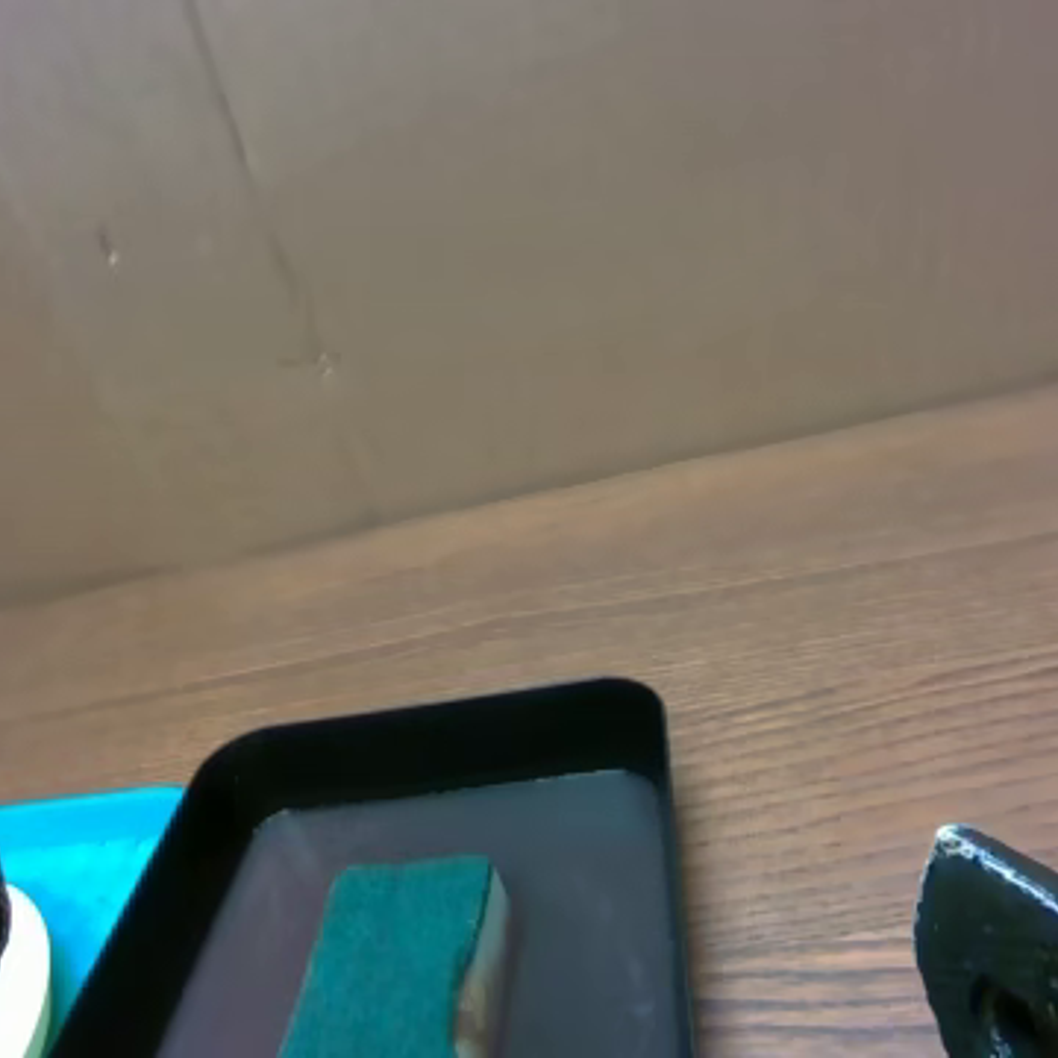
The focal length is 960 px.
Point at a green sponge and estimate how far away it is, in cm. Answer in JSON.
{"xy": [401, 994], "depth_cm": 27.1}
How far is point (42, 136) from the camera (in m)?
0.555
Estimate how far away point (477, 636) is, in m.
0.492
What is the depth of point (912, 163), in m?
0.518
